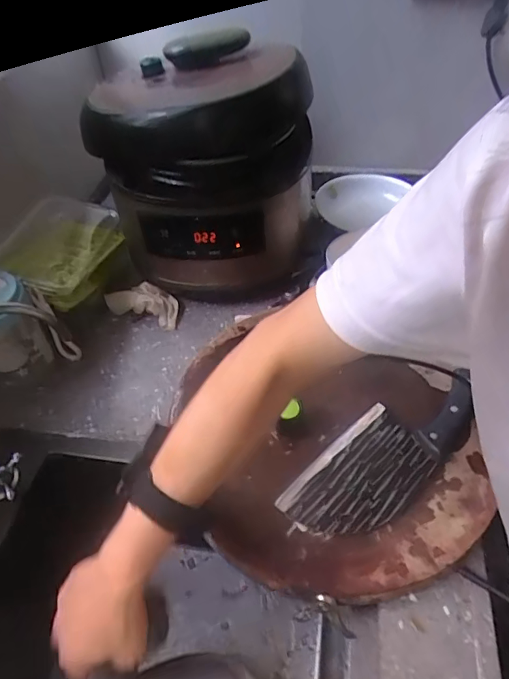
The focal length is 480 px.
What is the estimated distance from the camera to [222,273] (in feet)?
2.186

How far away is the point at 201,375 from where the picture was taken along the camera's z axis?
585 mm

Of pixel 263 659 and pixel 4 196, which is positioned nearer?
pixel 263 659

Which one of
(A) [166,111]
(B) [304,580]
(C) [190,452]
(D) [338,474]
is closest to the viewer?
(C) [190,452]

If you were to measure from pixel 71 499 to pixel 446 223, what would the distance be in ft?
1.644

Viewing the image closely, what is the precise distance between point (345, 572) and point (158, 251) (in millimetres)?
437

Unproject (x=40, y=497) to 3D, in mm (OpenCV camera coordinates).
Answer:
(-240, 176, 542)

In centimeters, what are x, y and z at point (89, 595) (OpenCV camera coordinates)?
(-12.5, 19.3, 36.6)

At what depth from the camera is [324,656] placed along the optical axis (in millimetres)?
590

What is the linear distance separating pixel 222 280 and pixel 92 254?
0.194 m

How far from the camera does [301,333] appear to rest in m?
0.341

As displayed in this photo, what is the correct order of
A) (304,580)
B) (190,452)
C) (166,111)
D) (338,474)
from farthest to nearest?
1. (166,111)
2. (338,474)
3. (304,580)
4. (190,452)

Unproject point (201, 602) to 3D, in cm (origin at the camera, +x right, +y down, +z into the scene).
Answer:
(-7.2, 35.6, 65.7)

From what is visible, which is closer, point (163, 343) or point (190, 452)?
point (190, 452)

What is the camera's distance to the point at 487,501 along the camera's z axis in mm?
456

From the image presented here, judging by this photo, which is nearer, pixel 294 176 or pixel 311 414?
pixel 311 414

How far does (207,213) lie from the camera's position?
0.568 meters

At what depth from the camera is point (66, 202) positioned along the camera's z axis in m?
0.732

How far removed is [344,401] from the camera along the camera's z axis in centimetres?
52.7

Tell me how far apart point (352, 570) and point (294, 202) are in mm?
440

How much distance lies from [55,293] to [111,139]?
0.217m

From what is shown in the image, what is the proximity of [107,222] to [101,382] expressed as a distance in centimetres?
29.5

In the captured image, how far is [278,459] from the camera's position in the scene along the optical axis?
500mm
